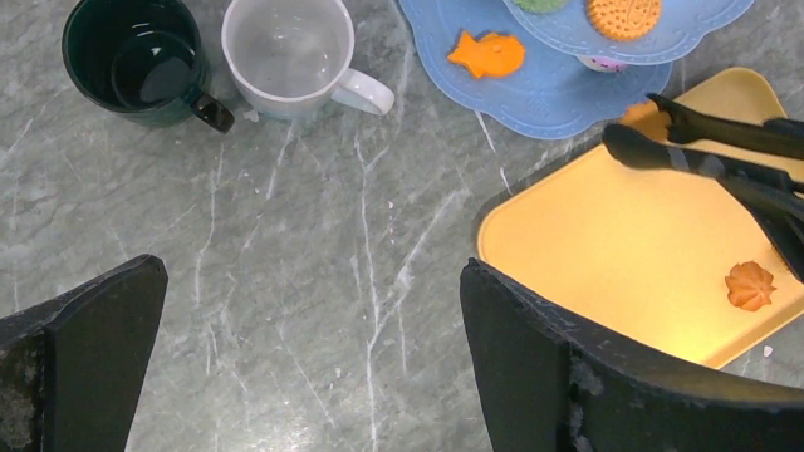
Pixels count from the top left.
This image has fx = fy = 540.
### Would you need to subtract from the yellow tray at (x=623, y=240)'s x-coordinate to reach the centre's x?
yes

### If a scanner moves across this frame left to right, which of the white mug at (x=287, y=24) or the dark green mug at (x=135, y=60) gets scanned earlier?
the dark green mug

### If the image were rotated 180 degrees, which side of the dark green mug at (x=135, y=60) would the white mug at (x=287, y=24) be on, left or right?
left

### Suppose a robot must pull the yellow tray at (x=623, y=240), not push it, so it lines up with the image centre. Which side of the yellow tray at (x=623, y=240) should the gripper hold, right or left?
left

